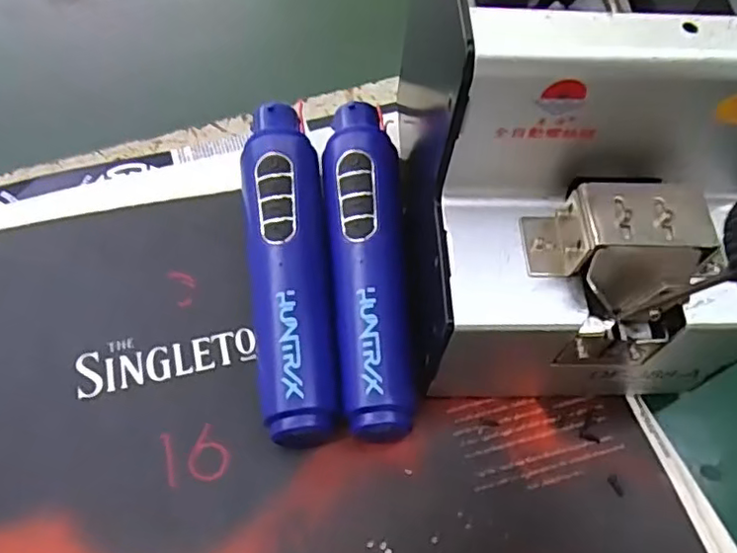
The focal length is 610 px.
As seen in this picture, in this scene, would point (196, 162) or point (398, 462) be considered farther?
point (196, 162)

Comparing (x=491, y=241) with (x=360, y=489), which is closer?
(x=491, y=241)

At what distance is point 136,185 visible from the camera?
333 millimetres

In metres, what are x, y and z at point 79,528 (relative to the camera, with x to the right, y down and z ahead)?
(-0.115, 0.101, 0.244)

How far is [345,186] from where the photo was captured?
298 mm

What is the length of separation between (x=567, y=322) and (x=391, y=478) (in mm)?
103

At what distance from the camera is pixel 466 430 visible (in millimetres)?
274

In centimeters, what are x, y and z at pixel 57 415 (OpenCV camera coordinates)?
(-13.5, 6.0, 26.7)

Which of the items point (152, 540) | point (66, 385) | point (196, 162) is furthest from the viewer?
point (196, 162)

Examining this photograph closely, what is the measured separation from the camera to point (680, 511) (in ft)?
0.84

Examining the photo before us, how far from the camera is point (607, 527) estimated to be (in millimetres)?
253

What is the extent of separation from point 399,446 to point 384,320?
0.186 ft

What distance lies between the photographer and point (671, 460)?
0.27m

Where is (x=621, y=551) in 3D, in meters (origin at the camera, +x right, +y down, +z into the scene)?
(0.103, 0.111, 0.248)

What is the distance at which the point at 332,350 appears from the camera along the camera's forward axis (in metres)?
0.27

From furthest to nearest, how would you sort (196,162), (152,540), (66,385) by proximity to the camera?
1. (196,162)
2. (66,385)
3. (152,540)

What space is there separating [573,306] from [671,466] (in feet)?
0.34

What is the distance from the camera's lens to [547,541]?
25.0cm

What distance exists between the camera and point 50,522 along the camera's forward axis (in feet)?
0.80

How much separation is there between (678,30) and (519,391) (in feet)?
0.53

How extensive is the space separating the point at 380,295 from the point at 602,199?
100mm

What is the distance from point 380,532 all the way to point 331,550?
21 mm

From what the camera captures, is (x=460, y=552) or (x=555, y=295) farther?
(x=460, y=552)
